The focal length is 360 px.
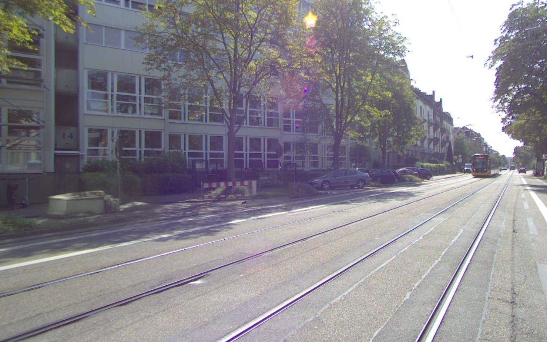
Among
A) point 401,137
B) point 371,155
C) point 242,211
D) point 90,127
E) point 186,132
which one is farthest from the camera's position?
point 371,155

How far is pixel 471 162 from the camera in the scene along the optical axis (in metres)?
55.8

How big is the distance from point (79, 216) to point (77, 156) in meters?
16.4

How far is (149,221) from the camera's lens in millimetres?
9882

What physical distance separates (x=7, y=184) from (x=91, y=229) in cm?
831

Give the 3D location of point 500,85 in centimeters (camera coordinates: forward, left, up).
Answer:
(2998, -1922, 695)

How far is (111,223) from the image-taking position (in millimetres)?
9666

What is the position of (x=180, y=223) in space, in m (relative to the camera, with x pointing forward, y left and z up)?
(9.36, 2.35, -1.28)

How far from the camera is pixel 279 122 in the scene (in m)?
34.0

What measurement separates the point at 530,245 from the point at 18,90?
20.1m

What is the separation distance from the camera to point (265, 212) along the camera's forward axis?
11.5 metres

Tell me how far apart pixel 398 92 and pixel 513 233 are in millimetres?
32406

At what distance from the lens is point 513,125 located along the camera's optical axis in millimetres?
57487

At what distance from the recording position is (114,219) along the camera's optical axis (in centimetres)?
1018

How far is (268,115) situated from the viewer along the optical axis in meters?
33.6

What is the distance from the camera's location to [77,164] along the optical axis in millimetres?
24939

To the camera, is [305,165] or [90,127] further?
[305,165]

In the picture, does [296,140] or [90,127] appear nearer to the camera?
[90,127]

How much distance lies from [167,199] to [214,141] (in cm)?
1681

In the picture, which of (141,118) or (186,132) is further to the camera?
(186,132)

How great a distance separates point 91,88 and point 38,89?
7.70m

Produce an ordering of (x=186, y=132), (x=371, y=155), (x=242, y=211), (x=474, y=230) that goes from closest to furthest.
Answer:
(x=474, y=230) → (x=242, y=211) → (x=186, y=132) → (x=371, y=155)

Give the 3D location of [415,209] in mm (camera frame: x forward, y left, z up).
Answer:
(11628, -4597, -1197)
